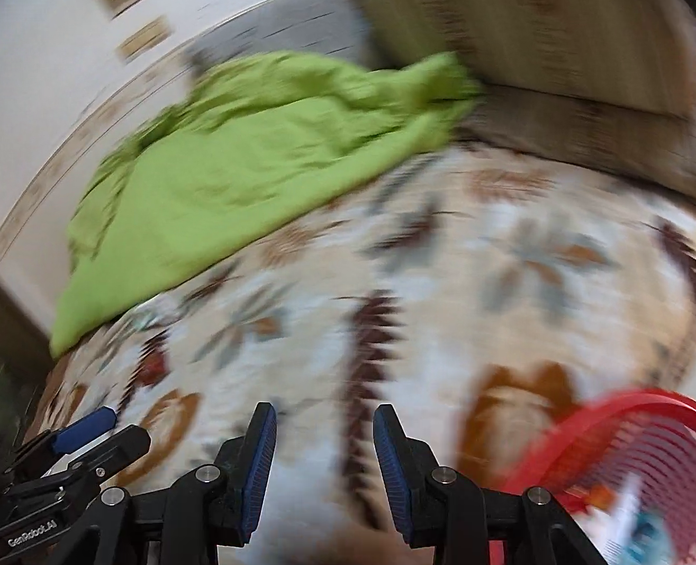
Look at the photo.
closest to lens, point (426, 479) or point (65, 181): point (426, 479)
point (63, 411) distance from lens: 44 centimeters
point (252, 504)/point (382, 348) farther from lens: point (382, 348)
